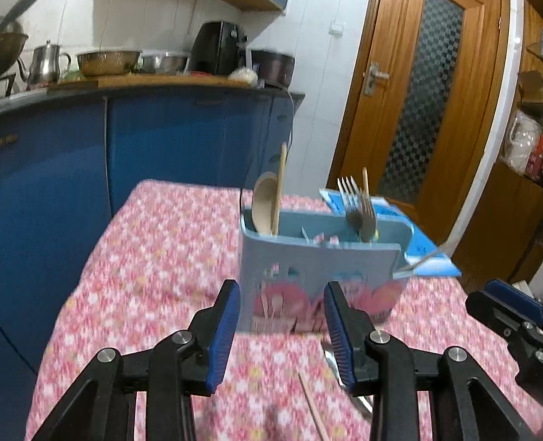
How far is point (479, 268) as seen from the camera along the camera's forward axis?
39.32 inches

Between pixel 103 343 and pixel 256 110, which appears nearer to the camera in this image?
pixel 103 343

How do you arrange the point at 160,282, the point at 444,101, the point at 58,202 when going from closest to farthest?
the point at 160,282, the point at 58,202, the point at 444,101

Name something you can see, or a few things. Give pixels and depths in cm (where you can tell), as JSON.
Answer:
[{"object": "light blue utensil holder", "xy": [321, 273], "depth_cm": 22.0}, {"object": "wooden spoon", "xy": [265, 202], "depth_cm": 24.3}, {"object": "blue book", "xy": [415, 235]}, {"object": "loose chopstick", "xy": [321, 424], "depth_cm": 16.5}, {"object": "pink floral tablecloth", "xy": [149, 260], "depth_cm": 30.5}]

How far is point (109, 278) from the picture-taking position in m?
0.259

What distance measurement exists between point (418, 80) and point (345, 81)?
0.422 m

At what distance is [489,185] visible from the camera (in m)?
1.054

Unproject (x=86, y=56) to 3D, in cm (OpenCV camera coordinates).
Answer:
(-51.4, -44.6, 48.2)

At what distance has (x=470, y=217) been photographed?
47.71 inches

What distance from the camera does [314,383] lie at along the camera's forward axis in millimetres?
203

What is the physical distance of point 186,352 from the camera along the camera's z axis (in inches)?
2.80

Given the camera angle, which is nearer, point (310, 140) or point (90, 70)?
point (90, 70)

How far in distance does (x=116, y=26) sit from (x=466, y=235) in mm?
2001

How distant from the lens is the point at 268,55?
1176 mm

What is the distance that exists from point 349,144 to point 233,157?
26.91 inches

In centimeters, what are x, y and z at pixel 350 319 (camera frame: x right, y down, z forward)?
(2.8, 3.6, 8.8)

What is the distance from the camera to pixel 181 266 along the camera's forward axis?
31.1 centimetres

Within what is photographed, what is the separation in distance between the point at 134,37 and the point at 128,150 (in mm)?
709
